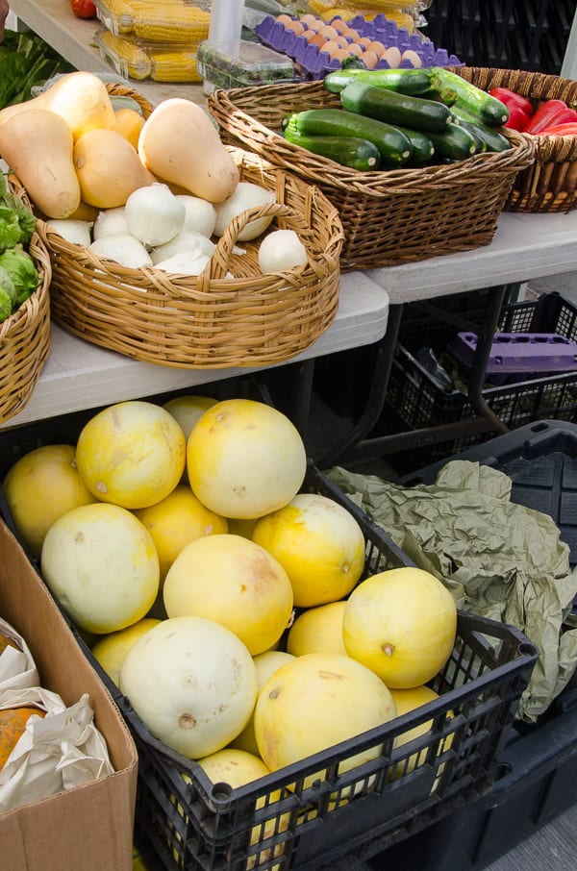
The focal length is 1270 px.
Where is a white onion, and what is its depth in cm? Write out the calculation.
Pixel: (184, 246)
Edge pixels: (150, 253), (213, 242)
Span in pixels = sqrt((213 - 150)**2 + (253 - 242)**2) = 64 px
True span ~ 8.3 cm
Depth = focal length * true span / span in pixels = 1270 * 8.3 / 64 = 164.7 cm
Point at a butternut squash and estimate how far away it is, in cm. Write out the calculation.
Pixel: (188, 150)
Edge pixels: (152, 111), (228, 196)
Span in pixels = sqrt((228 - 152)**2 + (196 - 111)**2) = 114 px
True span ~ 15.3 cm
Depth = focal length * true span / span in pixels = 1270 * 15.3 / 114 = 170.4 cm
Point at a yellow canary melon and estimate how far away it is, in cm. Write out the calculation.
Pixel: (190, 684)
Edge pixels: (152, 628), (230, 741)
Span in pixels = sqrt((230 - 152)**2 + (741 - 628)**2) = 137 px
True span ~ 15.1 cm
Depth = focal length * true span / span in pixels = 1270 * 15.1 / 137 = 140.0 cm
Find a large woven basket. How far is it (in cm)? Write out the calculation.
Pixel: (377, 197)
Edge pixels: (207, 105), (495, 229)
Span in pixels = sqrt((495 - 207)**2 + (229 - 105)**2) = 314 px
True span ~ 45.5 cm
Depth = focal length * true span / span in pixels = 1270 * 45.5 / 314 = 184.0 cm
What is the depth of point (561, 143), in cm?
202.6
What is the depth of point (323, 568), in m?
1.565
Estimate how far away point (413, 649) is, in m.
1.458
